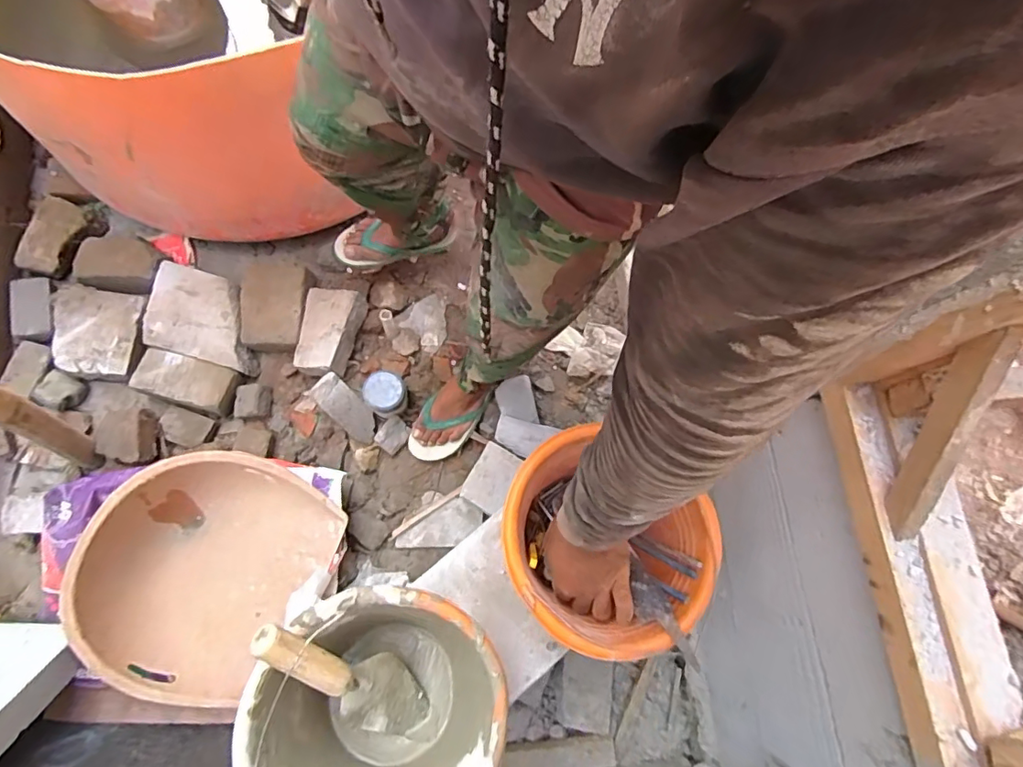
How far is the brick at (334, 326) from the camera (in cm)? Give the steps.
Edge pixels: (340, 289), (320, 376)
True size: about 21.2 cm
Size in the image = sqrt((340 - 320)^2 + (376 - 289)^2) = 89 px
Focal length: about 540 px
Depth = focal length * true size / size in the image = 540 * 21.2 / 89 = 128.6 cm
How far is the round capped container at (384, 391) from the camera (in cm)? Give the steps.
Edge pixels: (384, 370), (384, 417)
True size: about 10.7 cm
Size in the image = 417 - 370 = 47 px
Depth = focal length * true size / size in the image = 540 * 10.7 / 47 = 122.9 cm
